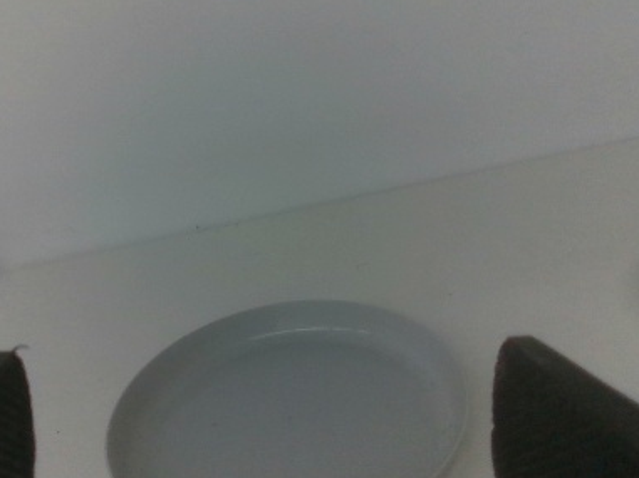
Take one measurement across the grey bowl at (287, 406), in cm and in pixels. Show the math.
True size ≈ 18.9 cm
Opposite edges: (118, 404), (465, 404)
Apparent size = 465 − 118 = 347 px
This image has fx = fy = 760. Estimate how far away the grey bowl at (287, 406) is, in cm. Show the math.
Depth = focal length × true size / apparent size = 760 × 18.9 / 347 = 41.4 cm
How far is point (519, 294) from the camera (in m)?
0.476
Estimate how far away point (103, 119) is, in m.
0.614
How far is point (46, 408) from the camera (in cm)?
46.6
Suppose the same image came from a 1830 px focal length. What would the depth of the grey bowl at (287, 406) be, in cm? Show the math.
Depth = focal length × true size / apparent size = 1830 × 18.9 / 347 = 99.7 cm
